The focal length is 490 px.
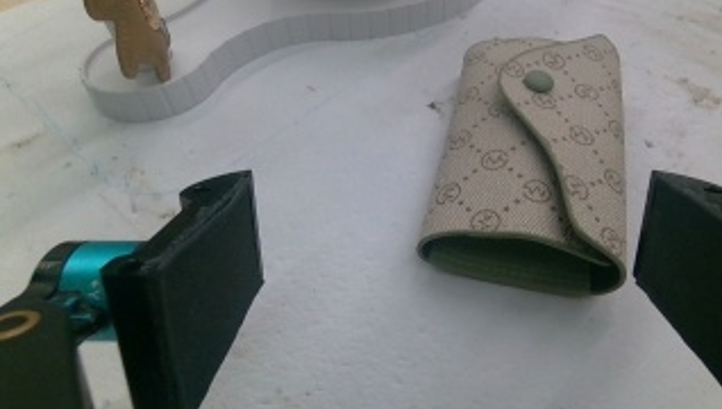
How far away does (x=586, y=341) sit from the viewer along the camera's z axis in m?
0.14

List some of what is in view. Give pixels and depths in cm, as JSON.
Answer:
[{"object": "folded key pouch", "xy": [536, 164], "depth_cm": 15.0}]

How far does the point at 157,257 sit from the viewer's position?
0.07m

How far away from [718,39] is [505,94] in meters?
0.15

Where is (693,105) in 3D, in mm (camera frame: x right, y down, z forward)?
(143, -43, 199)

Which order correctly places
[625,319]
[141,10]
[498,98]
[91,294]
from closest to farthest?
[91,294] < [625,319] < [498,98] < [141,10]

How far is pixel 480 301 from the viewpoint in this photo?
0.499ft

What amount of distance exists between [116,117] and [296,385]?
150mm

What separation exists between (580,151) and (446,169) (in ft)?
0.14

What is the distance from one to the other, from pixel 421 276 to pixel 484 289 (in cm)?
2.1

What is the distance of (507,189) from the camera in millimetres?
146

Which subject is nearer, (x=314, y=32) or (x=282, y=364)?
(x=282, y=364)

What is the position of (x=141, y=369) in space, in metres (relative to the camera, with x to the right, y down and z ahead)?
(-0.030, 0.023, 0.072)

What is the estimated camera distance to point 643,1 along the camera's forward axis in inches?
10.09

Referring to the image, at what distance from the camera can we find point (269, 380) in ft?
0.47

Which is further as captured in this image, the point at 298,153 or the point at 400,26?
the point at 400,26

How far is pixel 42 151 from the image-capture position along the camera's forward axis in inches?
8.57

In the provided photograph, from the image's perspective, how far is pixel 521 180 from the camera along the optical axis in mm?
147
